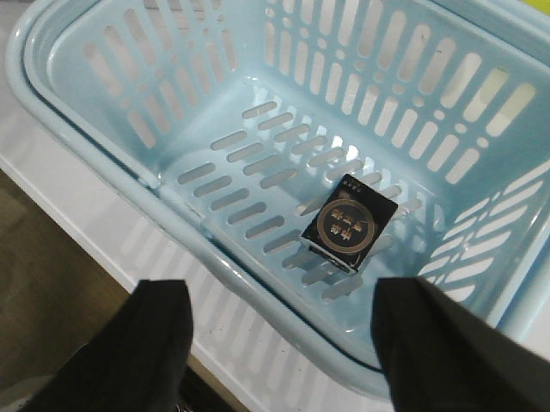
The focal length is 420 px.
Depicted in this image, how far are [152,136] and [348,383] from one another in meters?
0.287

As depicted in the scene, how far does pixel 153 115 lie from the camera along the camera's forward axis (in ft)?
1.238

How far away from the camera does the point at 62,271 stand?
114.5 centimetres

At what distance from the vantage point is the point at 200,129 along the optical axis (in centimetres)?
42.9

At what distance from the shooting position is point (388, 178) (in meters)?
0.407

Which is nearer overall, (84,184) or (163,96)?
(163,96)

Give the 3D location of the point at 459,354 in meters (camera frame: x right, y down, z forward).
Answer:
(0.035, 0.030, 0.080)

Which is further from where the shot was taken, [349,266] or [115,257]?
[115,257]

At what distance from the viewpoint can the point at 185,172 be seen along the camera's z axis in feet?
1.355

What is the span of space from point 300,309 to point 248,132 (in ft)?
0.876

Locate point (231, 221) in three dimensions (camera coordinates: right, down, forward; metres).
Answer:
(-0.038, 0.023, 0.394)

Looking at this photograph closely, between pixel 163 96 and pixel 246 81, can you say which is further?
pixel 246 81

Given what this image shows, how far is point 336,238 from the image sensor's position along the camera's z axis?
14.04 inches

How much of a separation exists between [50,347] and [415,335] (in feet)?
3.933

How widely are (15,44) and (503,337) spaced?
0.279m

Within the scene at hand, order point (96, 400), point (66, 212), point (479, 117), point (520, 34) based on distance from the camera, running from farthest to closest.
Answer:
point (66, 212), point (479, 117), point (520, 34), point (96, 400)

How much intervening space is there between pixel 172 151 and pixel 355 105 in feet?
0.594

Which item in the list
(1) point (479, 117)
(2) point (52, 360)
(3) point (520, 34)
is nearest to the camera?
(3) point (520, 34)

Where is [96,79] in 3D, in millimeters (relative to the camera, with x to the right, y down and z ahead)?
(-125, -83, 303)

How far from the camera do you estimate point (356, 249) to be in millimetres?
352

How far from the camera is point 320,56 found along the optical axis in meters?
0.374

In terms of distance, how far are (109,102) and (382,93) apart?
220mm

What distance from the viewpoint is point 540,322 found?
358 millimetres
